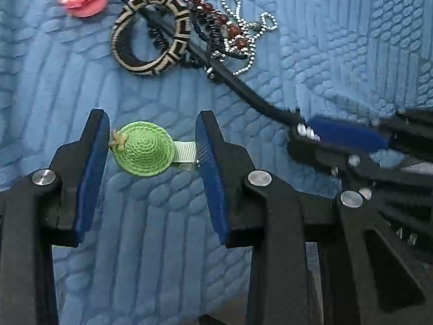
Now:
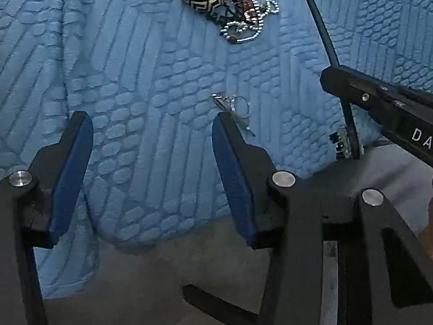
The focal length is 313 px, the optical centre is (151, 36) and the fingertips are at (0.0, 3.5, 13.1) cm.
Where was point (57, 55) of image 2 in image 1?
out of view
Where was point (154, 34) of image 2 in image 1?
[109, 89]
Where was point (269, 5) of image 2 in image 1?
[265, 22]
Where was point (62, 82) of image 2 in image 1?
out of view
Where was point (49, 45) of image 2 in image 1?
out of view
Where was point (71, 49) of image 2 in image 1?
out of view
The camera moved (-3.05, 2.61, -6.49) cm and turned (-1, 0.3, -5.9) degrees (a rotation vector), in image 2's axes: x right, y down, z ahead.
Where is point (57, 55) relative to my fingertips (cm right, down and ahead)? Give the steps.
Match in image 1: out of view, so can't triangulate
Depth ~ 19.5 cm
Right of the camera = (x - centre x) * depth / focal length = (57 - 151) * 19.5 / 313 = -5.9 cm
Down from the camera = (y - centre y) * depth / focal length = (55 - 36) * 19.5 / 313 = 1.2 cm
Offset = (right, down, depth) - fingertips = (-5.9, 1.2, 19.5) - (0.0, 3.5, 13.1) = (-5.9, -2.3, 6.4) cm
Would the fingertips close on that exact spot? no
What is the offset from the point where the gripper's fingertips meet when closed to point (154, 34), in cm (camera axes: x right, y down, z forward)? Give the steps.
Match in image 1: (109, 89)
Lens distortion: small
With the camera's turn undone = (109, 89) rotated by (1, -0.3, 5.9) degrees = (103, 79)
Parallax in x = 103 - 154 = -51 px
Pixels from centre = 103 - 151 = -48 px
Depth = (focal length * move right - pixels from centre * move ahead) / parallax = (313 * (-3.05) - (-48) * (-6.49)) / (-51) = (-954.65 - 311.52) / (-51) = -1266.17 / (-51) = 24.8 cm
Right of the camera = (x - centre x) * depth / focal length = (154 - 151) * 24.8 / 313 = 0.2 cm
Down from the camera = (y - centre y) * depth / focal length = (34 - 36) * 24.8 / 313 = -0.2 cm
Offset = (right, down, depth) - fingertips = (0.2, -0.2, 24.8) - (0.0, 3.5, 13.1) = (0.2, -3.7, 11.7) cm
Would the fingertips close on that exact spot? no
